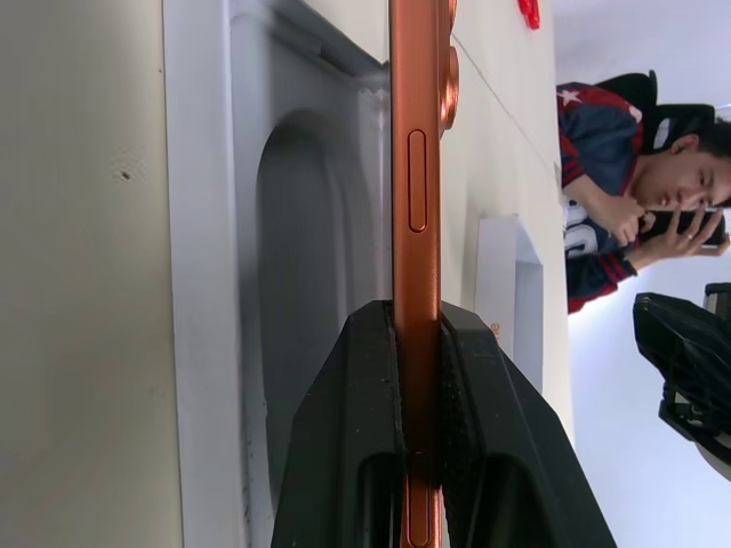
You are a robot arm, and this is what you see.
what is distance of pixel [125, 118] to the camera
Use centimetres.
9.6
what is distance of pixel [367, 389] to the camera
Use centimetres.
6.4
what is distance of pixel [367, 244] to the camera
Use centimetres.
16.6
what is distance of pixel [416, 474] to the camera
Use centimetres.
8.0
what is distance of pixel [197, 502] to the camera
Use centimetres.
9.9
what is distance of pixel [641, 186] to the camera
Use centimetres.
94.0
